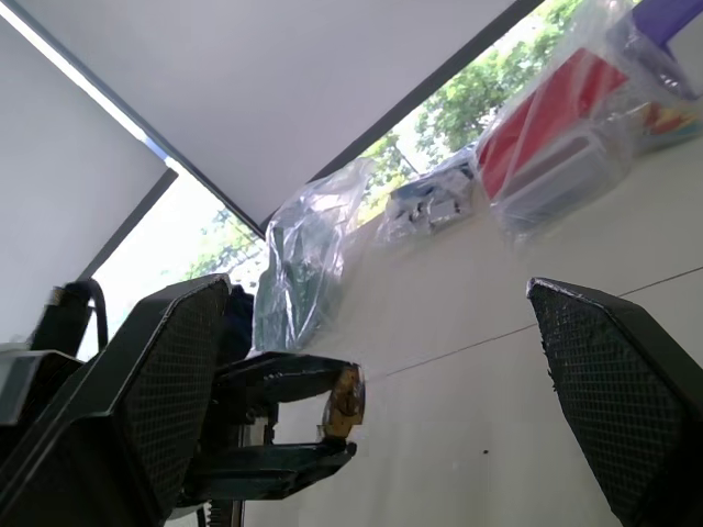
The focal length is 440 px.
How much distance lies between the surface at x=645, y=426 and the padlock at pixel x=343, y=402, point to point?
Approx. 4.3 inches.
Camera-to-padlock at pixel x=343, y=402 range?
Approx. 6.3 inches.
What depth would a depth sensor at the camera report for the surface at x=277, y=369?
Approx. 7.0 inches.
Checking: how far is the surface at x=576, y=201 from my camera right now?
Approx. 13.7 inches.
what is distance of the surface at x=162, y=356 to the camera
Approx. 2.7 inches.
